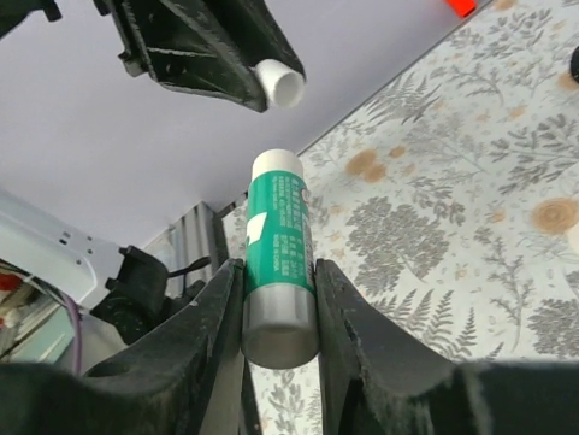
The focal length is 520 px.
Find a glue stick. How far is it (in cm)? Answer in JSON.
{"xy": [281, 328], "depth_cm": 12.1}
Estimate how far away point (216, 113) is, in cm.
83.7
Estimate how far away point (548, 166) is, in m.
0.488
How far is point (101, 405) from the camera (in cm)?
4.3
